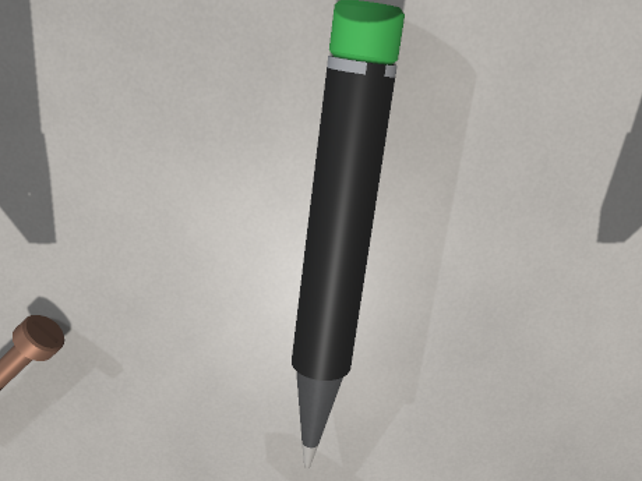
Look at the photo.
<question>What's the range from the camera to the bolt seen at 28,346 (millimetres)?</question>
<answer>Its depth is about 125 mm.</answer>
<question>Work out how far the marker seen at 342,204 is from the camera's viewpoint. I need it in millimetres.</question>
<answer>Around 109 mm.</answer>
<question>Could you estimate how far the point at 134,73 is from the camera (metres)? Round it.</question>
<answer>Roughly 0.12 m from the viewpoint.</answer>
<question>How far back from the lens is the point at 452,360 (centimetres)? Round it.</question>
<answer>The depth is 13 cm.</answer>
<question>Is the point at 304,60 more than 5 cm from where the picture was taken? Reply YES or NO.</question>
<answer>YES</answer>
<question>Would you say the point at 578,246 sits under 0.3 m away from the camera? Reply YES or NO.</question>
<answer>YES</answer>
